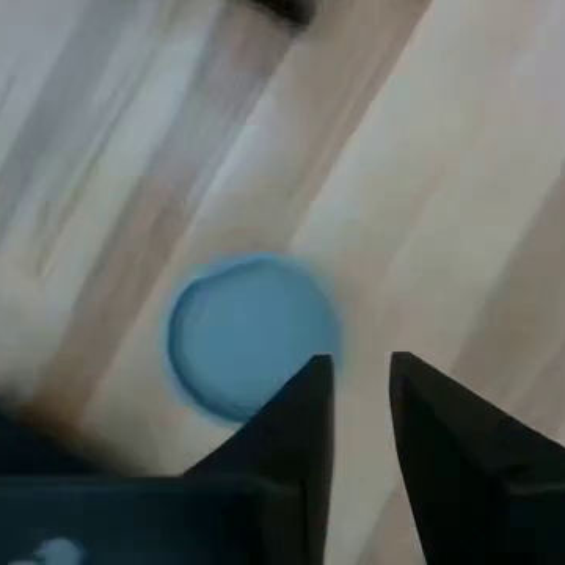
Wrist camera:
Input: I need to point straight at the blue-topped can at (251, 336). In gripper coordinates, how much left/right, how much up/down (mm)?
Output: It's 39 mm to the left and 46 mm down.
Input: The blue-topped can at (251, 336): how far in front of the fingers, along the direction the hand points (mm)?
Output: Approximately 118 mm.
